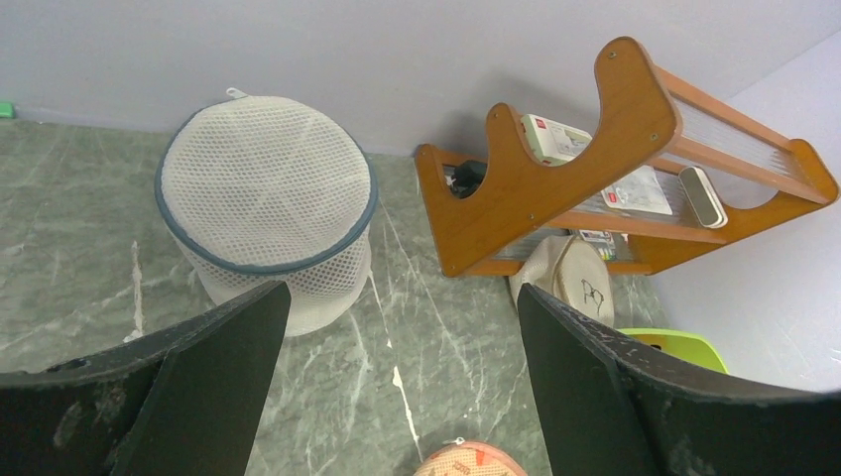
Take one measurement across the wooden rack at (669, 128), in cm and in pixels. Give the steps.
Actual size ~ 39.5 cm
Edges: (434, 235), (742, 114)
Apparent size = sqrt((742 - 434)**2 + (235 - 114)**2) = 331 px
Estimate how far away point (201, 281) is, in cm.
35.4
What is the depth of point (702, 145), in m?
0.372
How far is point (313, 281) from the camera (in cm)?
32.7
